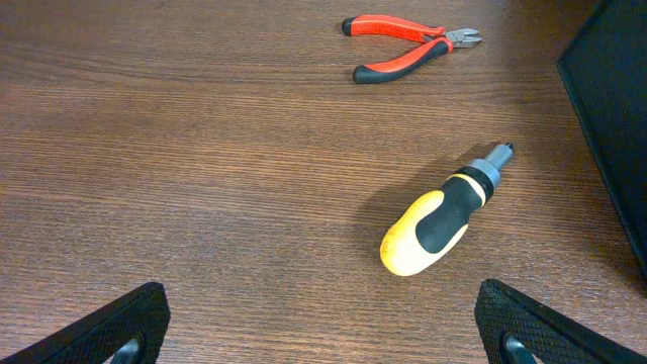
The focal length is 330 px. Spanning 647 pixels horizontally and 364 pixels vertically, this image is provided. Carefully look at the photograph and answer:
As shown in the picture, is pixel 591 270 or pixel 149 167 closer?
pixel 591 270

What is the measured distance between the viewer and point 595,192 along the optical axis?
0.663 ft

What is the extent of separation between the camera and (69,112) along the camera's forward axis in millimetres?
247

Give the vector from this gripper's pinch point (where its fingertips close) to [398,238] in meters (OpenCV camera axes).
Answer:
(0.038, -0.006, 0.067)

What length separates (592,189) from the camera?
20.3cm

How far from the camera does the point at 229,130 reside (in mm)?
233

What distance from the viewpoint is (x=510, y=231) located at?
7.58 inches

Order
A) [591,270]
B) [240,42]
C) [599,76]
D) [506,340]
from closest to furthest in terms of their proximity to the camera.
[506,340]
[591,270]
[599,76]
[240,42]

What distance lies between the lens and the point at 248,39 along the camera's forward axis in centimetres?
27.8

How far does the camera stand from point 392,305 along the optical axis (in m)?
0.175

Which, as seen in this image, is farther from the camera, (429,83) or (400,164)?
(429,83)

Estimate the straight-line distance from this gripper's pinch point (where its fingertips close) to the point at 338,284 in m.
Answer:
0.090

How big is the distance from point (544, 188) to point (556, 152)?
3.2cm

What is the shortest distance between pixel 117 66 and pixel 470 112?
28.2 centimetres

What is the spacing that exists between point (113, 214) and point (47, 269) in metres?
0.045

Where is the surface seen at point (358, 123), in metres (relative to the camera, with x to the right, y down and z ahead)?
(0.024, -0.042, 0.233)

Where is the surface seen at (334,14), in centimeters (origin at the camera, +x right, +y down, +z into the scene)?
(0.8, -15.0, 29.1)

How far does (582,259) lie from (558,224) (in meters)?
0.022

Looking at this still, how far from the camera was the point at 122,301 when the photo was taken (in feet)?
0.254

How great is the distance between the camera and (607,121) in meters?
0.204

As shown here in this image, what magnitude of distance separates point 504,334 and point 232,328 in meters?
0.136

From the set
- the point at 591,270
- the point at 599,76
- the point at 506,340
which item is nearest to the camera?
the point at 506,340

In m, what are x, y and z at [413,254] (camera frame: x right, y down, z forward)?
(0.043, 0.035, 0.159)

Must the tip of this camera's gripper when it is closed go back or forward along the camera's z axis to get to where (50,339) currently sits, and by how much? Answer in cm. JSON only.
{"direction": "back", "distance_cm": 3.3}

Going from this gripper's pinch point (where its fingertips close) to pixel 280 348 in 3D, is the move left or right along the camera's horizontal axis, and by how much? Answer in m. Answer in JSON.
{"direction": "left", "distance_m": 0.022}

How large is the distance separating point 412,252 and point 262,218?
92 millimetres

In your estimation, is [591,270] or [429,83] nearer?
[591,270]
